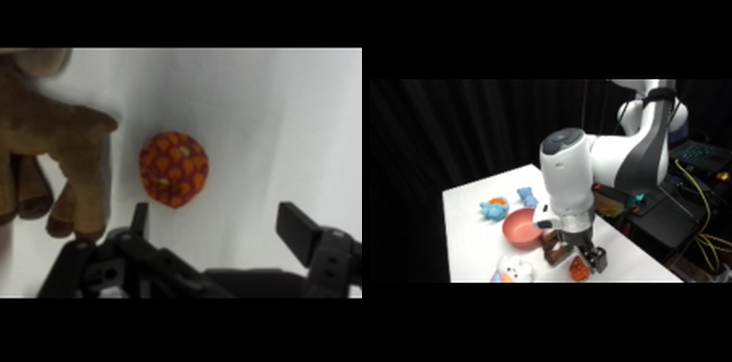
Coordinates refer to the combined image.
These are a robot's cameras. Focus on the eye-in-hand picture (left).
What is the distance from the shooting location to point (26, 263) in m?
0.243

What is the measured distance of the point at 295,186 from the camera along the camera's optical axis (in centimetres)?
27.4

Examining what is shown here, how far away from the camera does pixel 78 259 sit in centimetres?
9.1

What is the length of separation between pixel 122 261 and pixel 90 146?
11.8 cm

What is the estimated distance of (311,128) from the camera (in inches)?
10.30

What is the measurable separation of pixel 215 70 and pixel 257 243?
7.64 inches

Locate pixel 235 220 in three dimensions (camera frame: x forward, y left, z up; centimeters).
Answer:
(27.1, -6.0, -4.3)

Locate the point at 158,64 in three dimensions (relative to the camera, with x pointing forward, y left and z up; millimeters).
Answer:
(222, 22, 109)

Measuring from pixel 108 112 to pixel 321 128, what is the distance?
22.3cm

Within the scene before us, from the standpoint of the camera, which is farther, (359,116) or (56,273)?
(359,116)

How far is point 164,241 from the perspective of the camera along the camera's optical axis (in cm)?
26.2

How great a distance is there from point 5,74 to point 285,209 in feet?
0.702

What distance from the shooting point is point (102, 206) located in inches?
8.14

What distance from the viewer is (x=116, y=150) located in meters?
0.233

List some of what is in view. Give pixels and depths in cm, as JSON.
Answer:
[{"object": "red ball", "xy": [174, 169], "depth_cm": 19.5}, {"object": "white table", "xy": [287, 120], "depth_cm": 25.5}]

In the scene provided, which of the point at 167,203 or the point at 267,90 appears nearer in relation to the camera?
the point at 167,203

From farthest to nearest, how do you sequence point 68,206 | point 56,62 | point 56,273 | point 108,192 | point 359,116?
point 359,116, point 108,192, point 68,206, point 56,62, point 56,273

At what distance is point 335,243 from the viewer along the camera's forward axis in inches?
4.09
